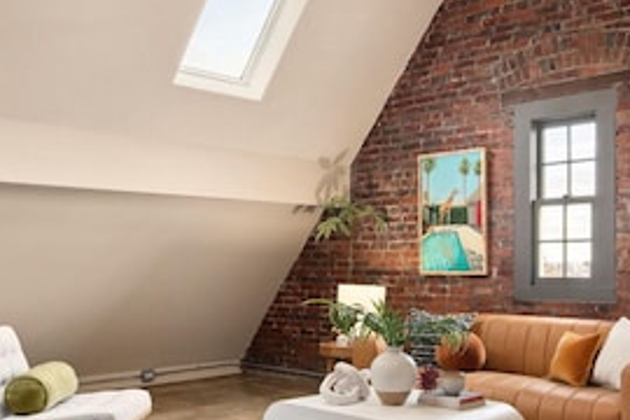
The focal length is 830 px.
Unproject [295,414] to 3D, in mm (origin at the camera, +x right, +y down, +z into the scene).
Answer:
(-96, 1142, 4699)

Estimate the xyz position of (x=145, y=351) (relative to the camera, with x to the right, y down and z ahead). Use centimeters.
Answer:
(-158, 134, 816)

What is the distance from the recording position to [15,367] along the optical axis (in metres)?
5.05

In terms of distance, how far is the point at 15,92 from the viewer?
568 cm

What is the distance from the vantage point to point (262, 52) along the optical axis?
680cm

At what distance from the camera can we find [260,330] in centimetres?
892

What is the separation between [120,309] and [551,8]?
4.54 meters

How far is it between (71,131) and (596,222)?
3.90m

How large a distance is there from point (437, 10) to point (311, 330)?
335cm

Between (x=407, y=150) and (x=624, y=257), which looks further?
(x=407, y=150)

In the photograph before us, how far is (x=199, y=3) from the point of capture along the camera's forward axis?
5957 millimetres

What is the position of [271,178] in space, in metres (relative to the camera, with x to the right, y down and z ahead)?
(-0.36, -0.28, 7.43)

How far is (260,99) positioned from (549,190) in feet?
8.14

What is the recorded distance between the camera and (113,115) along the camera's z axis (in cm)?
621

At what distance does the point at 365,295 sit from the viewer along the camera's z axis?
6.89 meters

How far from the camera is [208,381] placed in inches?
335

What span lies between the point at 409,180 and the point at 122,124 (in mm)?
2608

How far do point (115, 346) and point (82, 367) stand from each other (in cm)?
33

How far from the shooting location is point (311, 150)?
7.64 m

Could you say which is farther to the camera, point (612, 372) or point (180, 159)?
point (180, 159)
